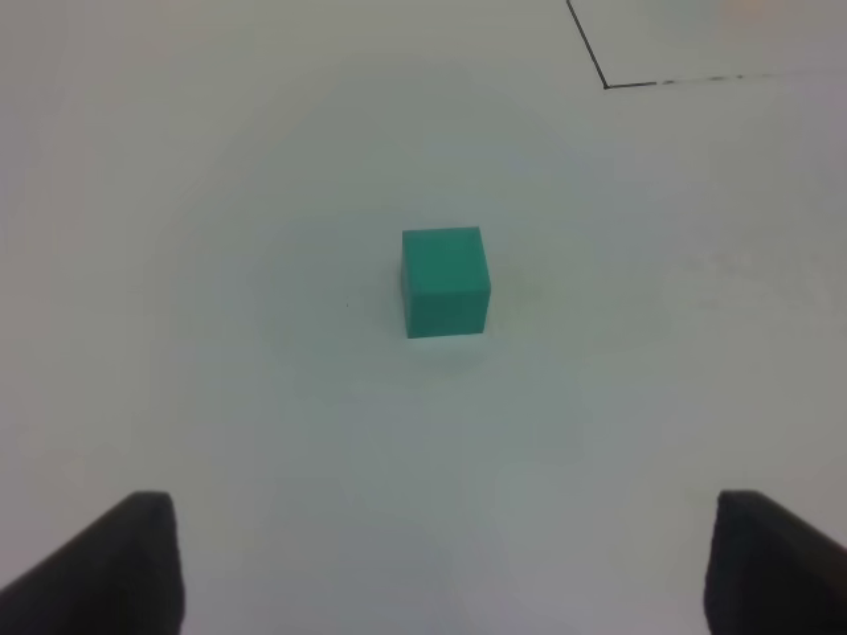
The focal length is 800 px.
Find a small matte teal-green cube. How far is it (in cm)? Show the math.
Position in the image: (445, 270)
Edge pixels: (442, 229), (449, 335)
Size in pixels = sqrt((449 - 442)^2 + (335 - 229)^2) = 106 px
Actual size ≈ 5.5 cm
Depth = focal length * actual size / size in pixels = 800 * 5.5 / 106 = 41.5 cm
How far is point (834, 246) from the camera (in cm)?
46.1
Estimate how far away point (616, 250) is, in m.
0.456
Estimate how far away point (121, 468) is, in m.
0.375
